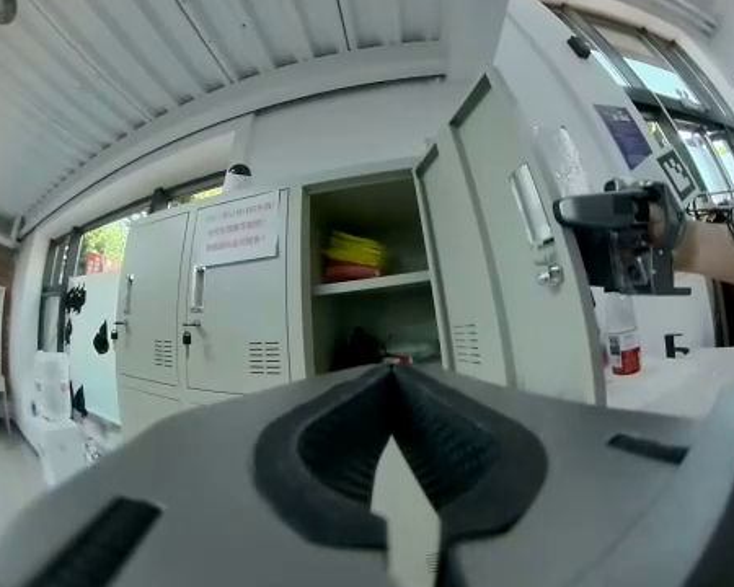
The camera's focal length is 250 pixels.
From the spot at (175, 230) to the door @ (493, 256) it is 70.8 cm.
The door @ (493, 256) has a depth from the camera of 28.0 cm.
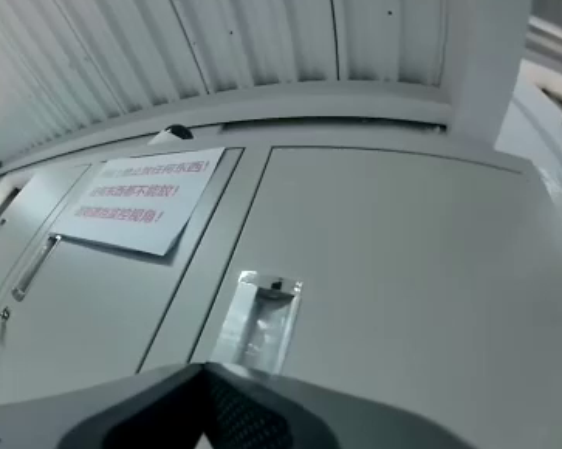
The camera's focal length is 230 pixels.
From the spot at (195, 251) to the spot at (96, 321) it is 10.3 cm.
The spot at (161, 211) has a depth from the camera of 20.6 cm.
